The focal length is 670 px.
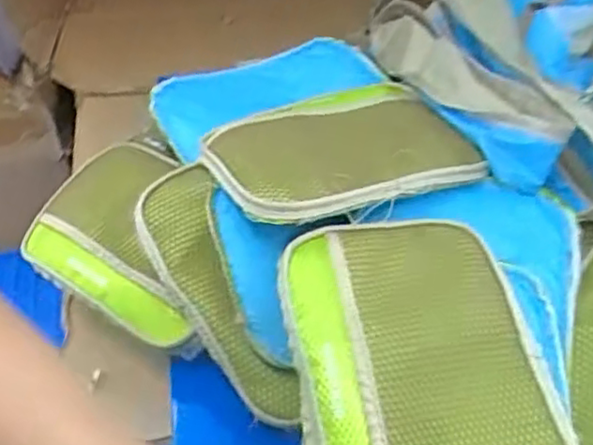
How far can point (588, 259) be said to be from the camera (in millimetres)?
450

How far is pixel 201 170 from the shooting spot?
1.495ft

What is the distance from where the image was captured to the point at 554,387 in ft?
1.26

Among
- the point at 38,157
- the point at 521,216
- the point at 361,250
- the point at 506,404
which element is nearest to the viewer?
the point at 506,404

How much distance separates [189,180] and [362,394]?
18.8 cm

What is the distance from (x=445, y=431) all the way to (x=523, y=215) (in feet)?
0.54

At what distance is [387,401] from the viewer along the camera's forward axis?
14.45 inches

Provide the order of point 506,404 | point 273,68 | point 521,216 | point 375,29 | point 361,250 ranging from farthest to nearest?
point 375,29, point 273,68, point 521,216, point 361,250, point 506,404

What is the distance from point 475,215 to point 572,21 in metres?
0.27

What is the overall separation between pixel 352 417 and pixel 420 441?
41mm

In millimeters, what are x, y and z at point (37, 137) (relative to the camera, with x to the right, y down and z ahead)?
(-374, -122, 960)

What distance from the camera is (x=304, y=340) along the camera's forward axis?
1.227 feet

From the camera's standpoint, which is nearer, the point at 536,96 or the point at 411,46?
the point at 536,96

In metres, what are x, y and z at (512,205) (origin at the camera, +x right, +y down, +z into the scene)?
(0.147, -0.012, 0.464)

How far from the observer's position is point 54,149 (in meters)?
0.96

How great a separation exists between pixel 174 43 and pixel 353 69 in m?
0.56

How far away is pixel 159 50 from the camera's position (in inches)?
41.77

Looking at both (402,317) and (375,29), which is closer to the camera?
(402,317)

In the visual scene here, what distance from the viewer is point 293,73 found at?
57.0 centimetres

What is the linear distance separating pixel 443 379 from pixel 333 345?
0.07 m

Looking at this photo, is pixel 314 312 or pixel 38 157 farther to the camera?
pixel 38 157

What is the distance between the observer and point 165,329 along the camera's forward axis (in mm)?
440

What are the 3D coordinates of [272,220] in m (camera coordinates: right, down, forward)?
(-0.014, -0.001, 0.405)
